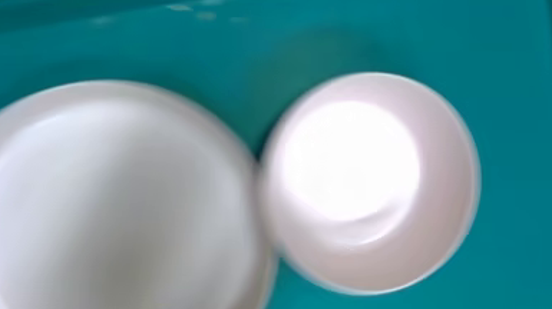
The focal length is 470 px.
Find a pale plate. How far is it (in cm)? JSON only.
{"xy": [101, 229], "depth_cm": 27.5}
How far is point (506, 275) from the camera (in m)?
0.319
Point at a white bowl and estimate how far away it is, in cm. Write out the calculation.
Location: (370, 182)
Edge pixels: (335, 79), (406, 286)
Apparent size = √((406 − 335)² + (286 − 79)²) = 219 px
Real size ≈ 13.0 cm
Depth = focal length × real size / apparent size = 470 × 13.0 / 219 = 27.9 cm
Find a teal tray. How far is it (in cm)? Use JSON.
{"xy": [515, 86], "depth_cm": 30.8}
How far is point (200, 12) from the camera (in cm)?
27.5
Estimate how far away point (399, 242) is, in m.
0.293
